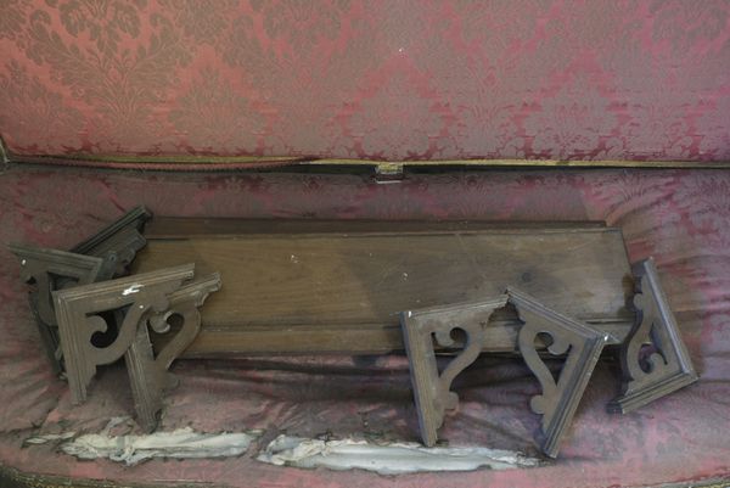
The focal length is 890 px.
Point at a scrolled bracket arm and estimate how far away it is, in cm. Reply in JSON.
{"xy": [661, 343], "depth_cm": 138.3}
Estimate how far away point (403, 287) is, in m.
1.43
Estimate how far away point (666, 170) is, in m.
1.58
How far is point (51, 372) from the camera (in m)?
1.42
